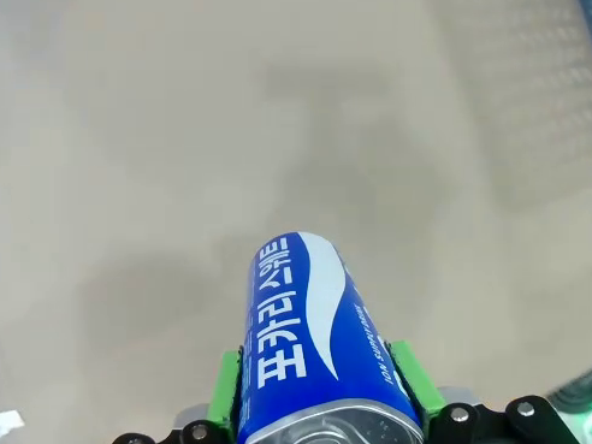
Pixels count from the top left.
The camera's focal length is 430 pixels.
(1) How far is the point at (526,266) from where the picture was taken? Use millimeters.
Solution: 310 millimeters.
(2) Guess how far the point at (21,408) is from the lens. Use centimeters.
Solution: 31.5 centimeters.
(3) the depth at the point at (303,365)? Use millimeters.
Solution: 107 millimeters.
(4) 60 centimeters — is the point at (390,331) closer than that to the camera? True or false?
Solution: True.
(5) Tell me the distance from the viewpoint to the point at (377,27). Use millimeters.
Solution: 276 millimeters.
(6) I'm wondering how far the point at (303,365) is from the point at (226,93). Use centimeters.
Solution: 21.7 centimeters.
